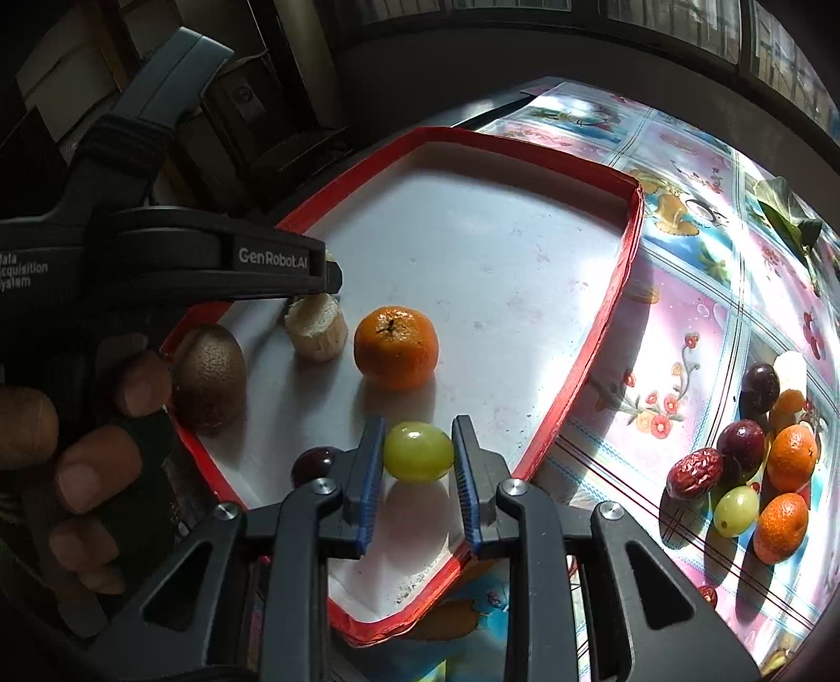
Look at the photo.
the orange seen at <395, 344> how wide
Reply in plain English.
=> Close to 0.035 meters.
What distance is there between the green grape seen at <418, 453> and the orange seen at <395, 344>? Reply in plain English.
=> About 0.043 meters, straight-line.
Which is closest to the camera between the green grape seen at <418, 453> and the kiwi? Reply in plain English.
=> I'd say the green grape.
